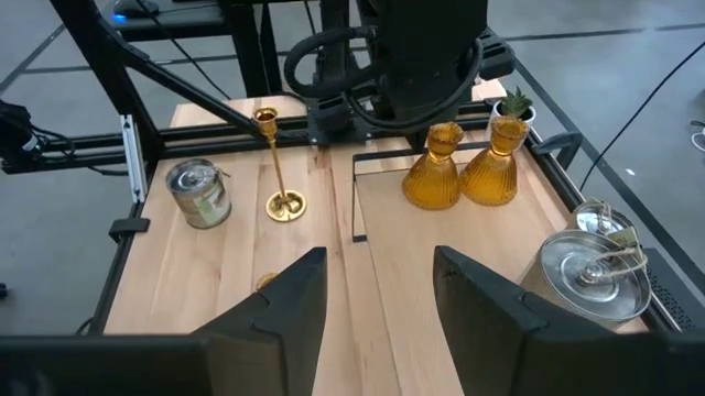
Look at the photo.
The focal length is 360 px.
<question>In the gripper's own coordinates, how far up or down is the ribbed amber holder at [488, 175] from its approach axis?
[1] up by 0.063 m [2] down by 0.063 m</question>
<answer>2</answer>
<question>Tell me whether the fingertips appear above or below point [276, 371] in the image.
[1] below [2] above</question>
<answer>2</answer>
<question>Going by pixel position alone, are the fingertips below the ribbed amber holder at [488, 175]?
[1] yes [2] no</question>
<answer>1</answer>
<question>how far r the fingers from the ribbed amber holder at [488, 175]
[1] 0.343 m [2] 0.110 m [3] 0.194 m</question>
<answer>1</answer>
